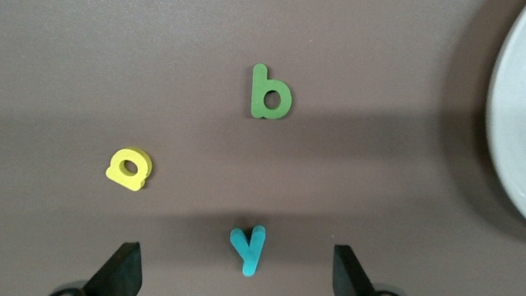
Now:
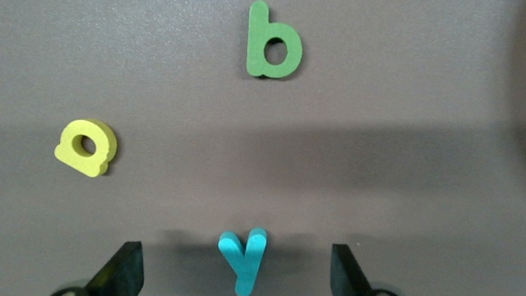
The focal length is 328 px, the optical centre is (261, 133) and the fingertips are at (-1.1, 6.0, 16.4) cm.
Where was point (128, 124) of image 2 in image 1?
[160, 151]
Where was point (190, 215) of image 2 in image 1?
[207, 216]
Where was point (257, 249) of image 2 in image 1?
[258, 242]
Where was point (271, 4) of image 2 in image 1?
[268, 65]
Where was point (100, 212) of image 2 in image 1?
[139, 216]
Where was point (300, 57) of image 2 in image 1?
[290, 104]
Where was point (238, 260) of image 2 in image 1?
[244, 249]
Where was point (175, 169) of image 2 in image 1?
[196, 184]
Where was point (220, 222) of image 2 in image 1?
[230, 221]
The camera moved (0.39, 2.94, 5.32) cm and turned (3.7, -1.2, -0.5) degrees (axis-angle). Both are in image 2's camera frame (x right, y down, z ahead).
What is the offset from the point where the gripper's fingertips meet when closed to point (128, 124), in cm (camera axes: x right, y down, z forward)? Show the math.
In image 1: (160, 151)
Lens distortion: small
Without the rotation = (160, 151) rotated by (-3.7, 1.2, 0.5) degrees = (167, 171)
Disparity in y = 171 - 124 = 47 px
Pixels from centre = 171 - 133 = 38 px
Depth = (focal length · move down - pixels from centre · move ahead) / disparity = (328 · 2.94 - 38 · 5.32) / 47 = (964.32 - 202.16) / 47 = 762.16 / 47 = 16.2 cm
Right of the camera = (x - centre x) · depth / focal length = (128 - 261) · 16.2 / 328 = -6.6 cm
Down from the camera = (y - centre y) · depth / focal length = (124 - 133) · 16.2 / 328 = -0.4 cm
From the fingertips = (right, down, depth) - fingertips = (-6.6, -0.4, 16.2) - (-1.1, 6.0, 16.4) = (-5.5, -6.4, -0.2) cm
Would closing now pinch that exact spot? no
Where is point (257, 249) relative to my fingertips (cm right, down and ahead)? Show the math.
In image 1: (258, 242)
Lens distortion: small
Without the rotation = (258, 242) rotated by (-3.7, 1.2, 0.5) degrees = (264, 266)
Disparity in y = 266 - 249 = 17 px
Pixels from centre = 266 - 133 = 133 px
Depth = (focal length · move down - pixels from centre · move ahead) / disparity = (328 · 2.94 - 133 · 5.32) / 17 = (964.32 - 707.56) / 17 = 256.76 / 17 = 15.1 cm
Right of the camera = (x - centre x) · depth / focal length = (257 - 261) · 15.1 / 328 = -0.2 cm
Down from the camera = (y - centre y) · depth / focal length = (249 - 133) · 15.1 / 328 = 5.3 cm
From the fingertips = (right, down, depth) - fingertips = (-0.2, 5.3, 15.1) - (-1.1, 6.0, 16.4) = (0.9, -0.7, -1.3) cm
Would closing now pinch that exact spot? yes
